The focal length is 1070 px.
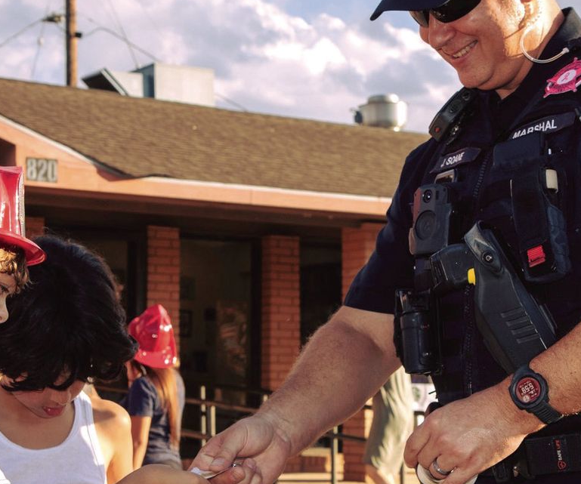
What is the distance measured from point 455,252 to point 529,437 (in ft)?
1.56

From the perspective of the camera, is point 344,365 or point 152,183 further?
point 152,183

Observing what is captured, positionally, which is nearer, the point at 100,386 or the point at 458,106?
the point at 458,106

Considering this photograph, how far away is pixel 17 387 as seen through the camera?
10.2ft

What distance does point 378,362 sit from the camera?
320 cm

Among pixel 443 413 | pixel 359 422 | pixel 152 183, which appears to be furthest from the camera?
pixel 359 422

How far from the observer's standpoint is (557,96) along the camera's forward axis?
8.71ft

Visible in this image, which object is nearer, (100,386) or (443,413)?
(443,413)

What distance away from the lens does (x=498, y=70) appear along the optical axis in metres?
2.87

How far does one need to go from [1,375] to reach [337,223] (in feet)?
32.7

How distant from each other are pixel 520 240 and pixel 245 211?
959cm

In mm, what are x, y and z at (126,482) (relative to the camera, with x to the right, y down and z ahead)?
(-389, 571, 2524)

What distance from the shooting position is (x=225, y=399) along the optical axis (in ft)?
47.2

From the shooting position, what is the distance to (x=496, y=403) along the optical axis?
2.36 meters

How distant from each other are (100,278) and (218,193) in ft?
25.6

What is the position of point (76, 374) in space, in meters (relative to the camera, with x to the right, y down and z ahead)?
(-0.63, 0.39, 3.12)

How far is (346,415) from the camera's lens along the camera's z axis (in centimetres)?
322

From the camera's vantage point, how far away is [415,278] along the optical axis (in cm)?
286

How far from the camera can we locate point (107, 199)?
11.1 meters

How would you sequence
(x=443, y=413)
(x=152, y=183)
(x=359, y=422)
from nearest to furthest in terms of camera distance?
(x=443, y=413) → (x=152, y=183) → (x=359, y=422)

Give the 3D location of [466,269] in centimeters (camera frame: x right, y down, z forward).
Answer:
(43, 7, 263)

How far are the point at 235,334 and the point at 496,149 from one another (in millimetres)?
11636

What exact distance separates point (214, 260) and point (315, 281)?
1.47 m
